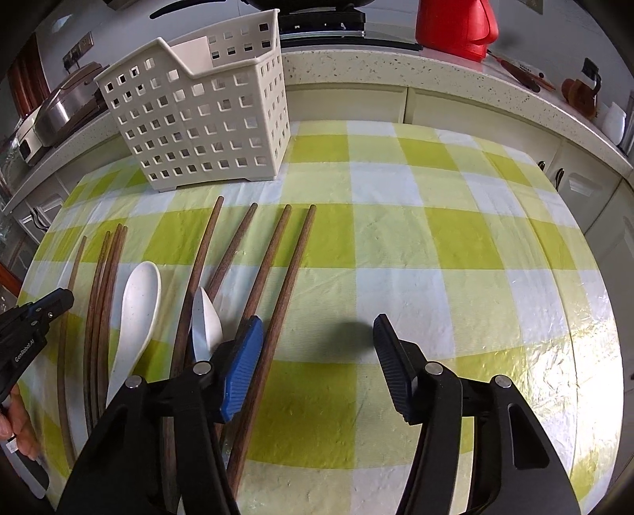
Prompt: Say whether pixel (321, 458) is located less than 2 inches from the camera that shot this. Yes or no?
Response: no

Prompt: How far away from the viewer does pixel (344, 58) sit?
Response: roughly 7.1 inches

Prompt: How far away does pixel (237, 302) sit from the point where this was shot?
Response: roughly 5.6 inches

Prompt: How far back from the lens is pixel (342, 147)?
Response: roughly 9.0 inches

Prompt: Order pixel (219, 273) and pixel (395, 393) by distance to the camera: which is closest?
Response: pixel (395, 393)

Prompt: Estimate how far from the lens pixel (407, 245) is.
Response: roughly 6.2 inches

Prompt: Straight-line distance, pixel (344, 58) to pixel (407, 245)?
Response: roughly 7.7 inches

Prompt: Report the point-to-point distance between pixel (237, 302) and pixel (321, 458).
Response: roughly 4.0 inches

